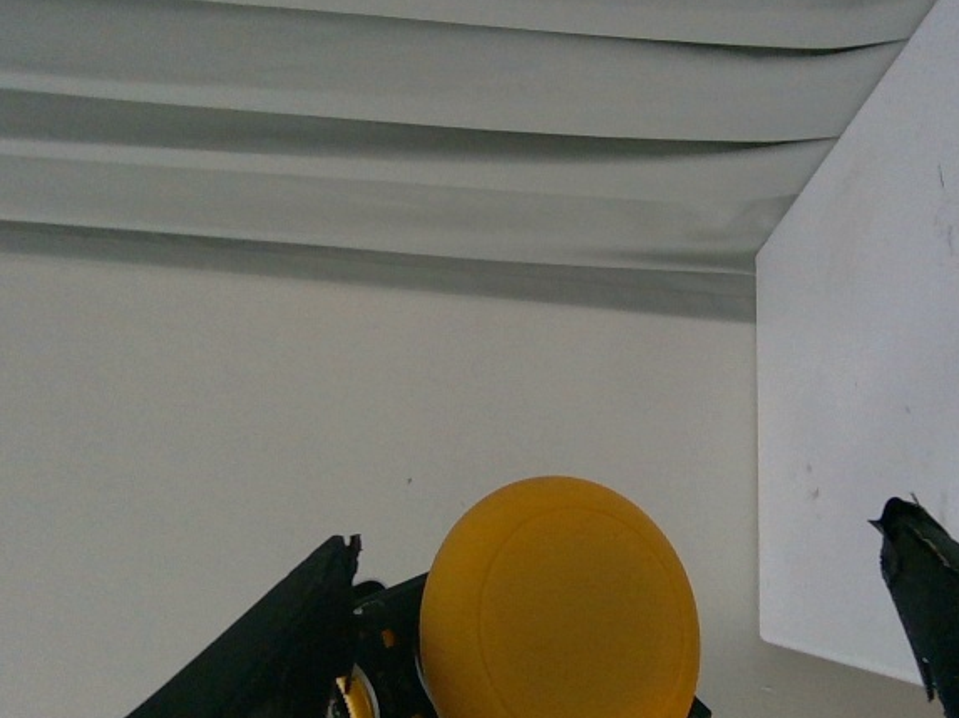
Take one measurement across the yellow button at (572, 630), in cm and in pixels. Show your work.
Physical size: about 3.5 cm
Edges: (420, 630), (697, 630)
Size in the image = 697 - 420 = 277 px
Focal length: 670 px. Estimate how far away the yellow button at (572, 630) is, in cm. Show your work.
Distance = focal length * physical size / size in the image = 670 * 3.5 / 277 = 8.5 cm
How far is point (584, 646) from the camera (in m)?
0.081
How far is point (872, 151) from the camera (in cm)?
56.6
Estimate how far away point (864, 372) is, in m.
0.563
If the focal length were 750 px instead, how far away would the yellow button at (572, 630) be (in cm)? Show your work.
Distance = focal length * physical size / size in the image = 750 * 3.5 / 277 = 9.5 cm
